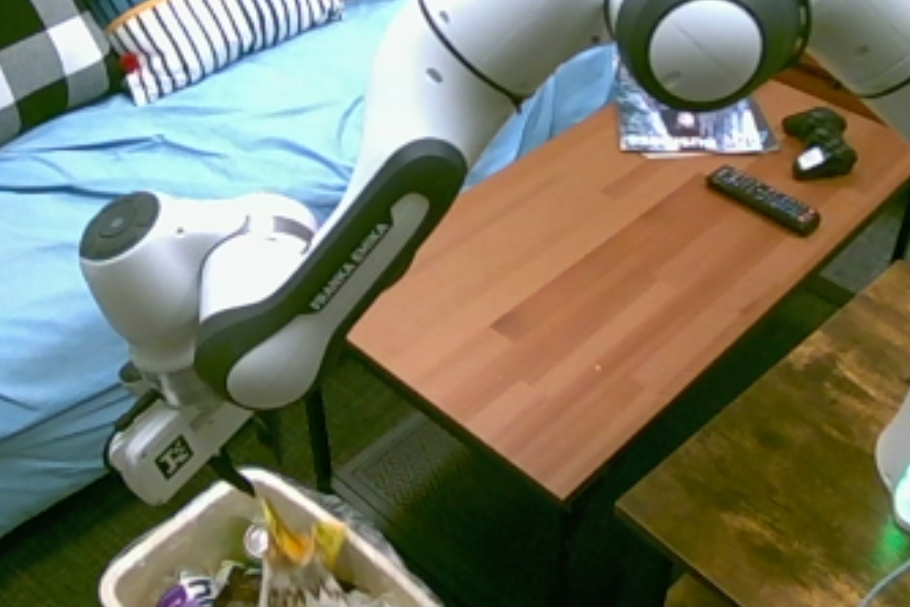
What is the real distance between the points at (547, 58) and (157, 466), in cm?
47.9
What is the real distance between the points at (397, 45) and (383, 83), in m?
0.028
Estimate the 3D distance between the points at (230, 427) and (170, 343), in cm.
14.4
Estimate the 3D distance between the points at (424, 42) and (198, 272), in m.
0.267
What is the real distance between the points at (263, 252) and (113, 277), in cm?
11.0
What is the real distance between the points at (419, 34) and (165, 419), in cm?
40.3
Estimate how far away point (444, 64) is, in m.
0.729
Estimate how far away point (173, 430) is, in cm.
90.2
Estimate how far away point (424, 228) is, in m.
0.751
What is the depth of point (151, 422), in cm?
89.4
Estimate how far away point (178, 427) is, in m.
0.907
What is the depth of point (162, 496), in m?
0.915
